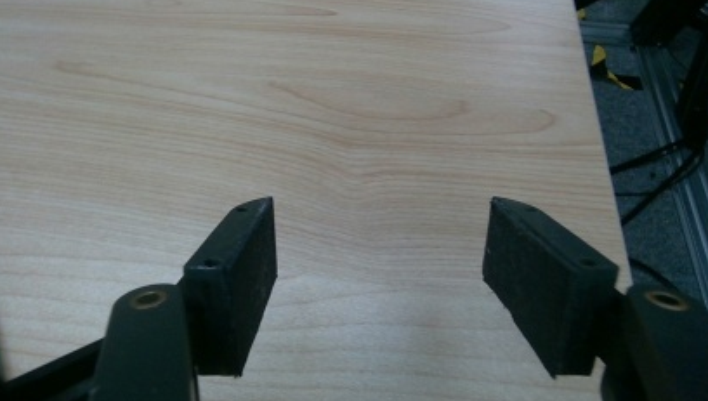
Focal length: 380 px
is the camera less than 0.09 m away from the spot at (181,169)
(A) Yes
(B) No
(B) No
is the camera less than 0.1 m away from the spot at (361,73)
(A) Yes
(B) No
(B) No
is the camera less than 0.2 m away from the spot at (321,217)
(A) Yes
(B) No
(A) Yes
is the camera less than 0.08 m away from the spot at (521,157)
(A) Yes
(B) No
(B) No
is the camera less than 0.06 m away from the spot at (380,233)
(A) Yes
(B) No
(B) No
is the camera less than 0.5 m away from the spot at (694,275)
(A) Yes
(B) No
(B) No
